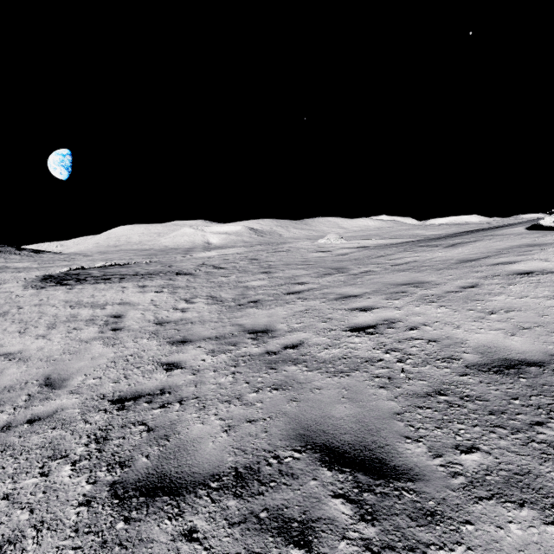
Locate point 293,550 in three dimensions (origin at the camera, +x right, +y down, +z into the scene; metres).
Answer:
(0.10, 1.70, 1.72)

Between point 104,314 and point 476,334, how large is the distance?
34.5 feet

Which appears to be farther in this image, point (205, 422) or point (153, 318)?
point (153, 318)

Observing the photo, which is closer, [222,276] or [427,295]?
[427,295]

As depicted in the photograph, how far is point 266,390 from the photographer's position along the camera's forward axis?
3.74 m

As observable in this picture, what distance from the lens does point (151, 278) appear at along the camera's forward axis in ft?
50.1

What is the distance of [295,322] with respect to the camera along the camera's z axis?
6.33 m

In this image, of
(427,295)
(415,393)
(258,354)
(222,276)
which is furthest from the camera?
(222,276)

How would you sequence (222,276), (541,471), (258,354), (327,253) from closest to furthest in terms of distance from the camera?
(541,471) → (258,354) → (222,276) → (327,253)

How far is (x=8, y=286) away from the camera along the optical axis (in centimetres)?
1755

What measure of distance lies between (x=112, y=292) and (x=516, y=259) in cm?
1481

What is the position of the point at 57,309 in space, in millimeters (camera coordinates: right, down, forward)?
(-8658, 1281, 10930)

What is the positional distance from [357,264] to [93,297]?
11417 millimetres

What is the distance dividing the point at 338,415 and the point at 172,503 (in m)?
1.71

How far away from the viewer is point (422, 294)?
6.23 metres

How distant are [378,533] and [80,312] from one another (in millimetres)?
11579

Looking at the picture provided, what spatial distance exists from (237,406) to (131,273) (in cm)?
1985

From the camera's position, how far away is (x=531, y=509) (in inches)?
68.2

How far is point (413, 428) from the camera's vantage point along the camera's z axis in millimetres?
2604

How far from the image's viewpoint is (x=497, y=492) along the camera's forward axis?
188cm

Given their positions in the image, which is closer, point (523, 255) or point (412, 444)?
point (412, 444)

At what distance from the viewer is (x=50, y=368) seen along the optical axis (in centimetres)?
607

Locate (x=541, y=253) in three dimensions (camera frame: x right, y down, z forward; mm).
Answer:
(6869, -618, 7195)
